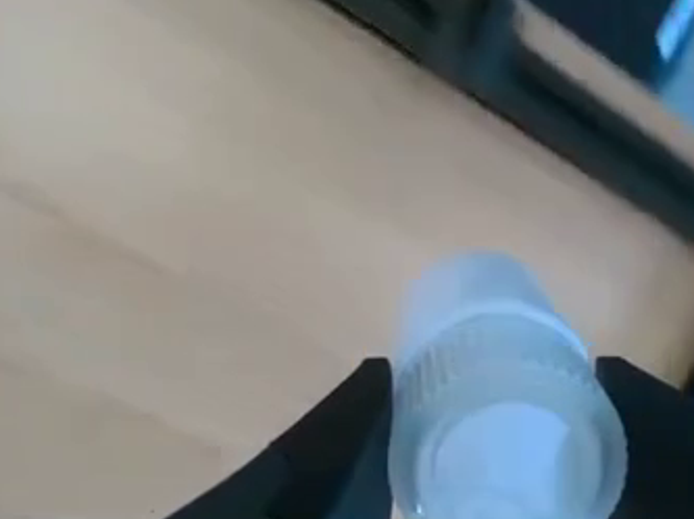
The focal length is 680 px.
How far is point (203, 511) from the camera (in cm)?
6.2
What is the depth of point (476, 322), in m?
0.10
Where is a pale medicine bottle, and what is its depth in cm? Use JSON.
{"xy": [501, 445], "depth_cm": 8.3}
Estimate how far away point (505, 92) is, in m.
0.21
